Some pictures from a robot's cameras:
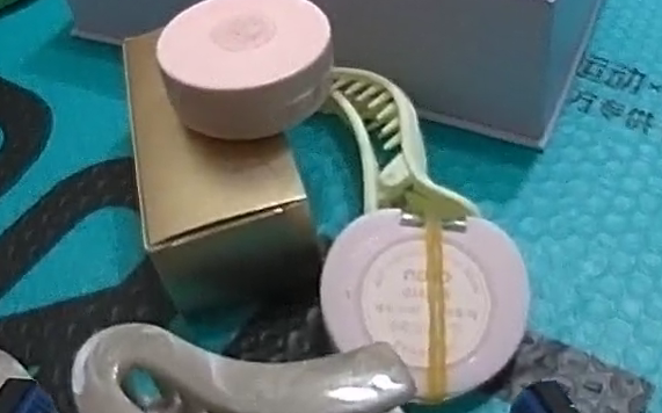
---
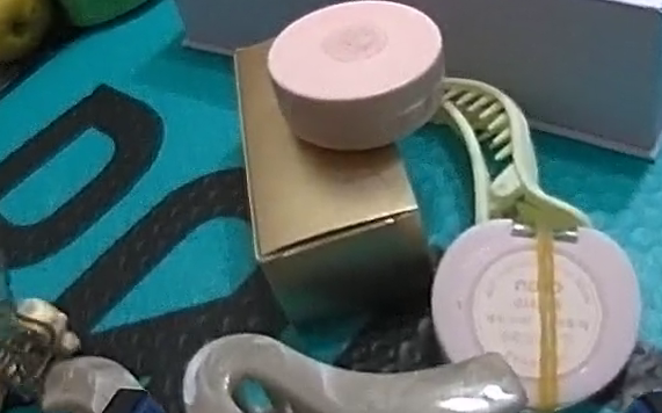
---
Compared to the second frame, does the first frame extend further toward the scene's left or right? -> right
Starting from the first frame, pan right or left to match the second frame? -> left
